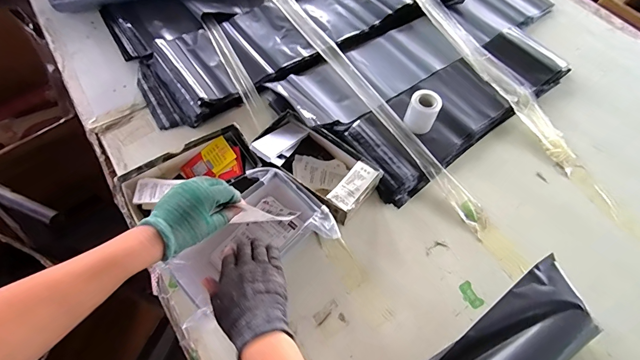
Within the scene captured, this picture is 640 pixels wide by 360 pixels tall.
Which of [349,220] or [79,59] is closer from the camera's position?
[349,220]

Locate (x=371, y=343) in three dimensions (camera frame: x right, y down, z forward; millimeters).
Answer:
(74, 238, 492)

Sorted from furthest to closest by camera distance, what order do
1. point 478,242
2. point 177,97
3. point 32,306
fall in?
point 177,97 → point 478,242 → point 32,306

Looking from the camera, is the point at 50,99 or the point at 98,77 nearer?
the point at 98,77

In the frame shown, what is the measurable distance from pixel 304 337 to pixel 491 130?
1.685 feet

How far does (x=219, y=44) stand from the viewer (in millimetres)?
739

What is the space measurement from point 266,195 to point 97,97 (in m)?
0.415

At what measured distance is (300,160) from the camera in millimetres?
598

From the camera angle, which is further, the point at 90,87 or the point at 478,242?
the point at 90,87

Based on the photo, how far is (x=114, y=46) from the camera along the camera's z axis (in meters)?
0.748

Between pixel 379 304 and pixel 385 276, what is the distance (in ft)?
0.146

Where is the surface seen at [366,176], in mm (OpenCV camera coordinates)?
(76, -6, 553)

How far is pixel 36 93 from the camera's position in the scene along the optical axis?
4.021ft

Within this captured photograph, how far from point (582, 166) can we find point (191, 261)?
0.704 meters

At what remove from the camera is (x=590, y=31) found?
77.6 centimetres

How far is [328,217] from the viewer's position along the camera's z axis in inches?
20.55

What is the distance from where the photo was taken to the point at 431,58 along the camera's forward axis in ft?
2.399

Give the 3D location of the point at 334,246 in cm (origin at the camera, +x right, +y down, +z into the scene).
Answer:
(2.4, 10.9, 55.4)

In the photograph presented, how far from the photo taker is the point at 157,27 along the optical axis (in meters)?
0.764

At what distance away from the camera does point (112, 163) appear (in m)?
0.617

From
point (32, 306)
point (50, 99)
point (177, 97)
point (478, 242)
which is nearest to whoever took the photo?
point (32, 306)

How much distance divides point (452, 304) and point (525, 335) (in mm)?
99

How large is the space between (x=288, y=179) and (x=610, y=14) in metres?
0.875
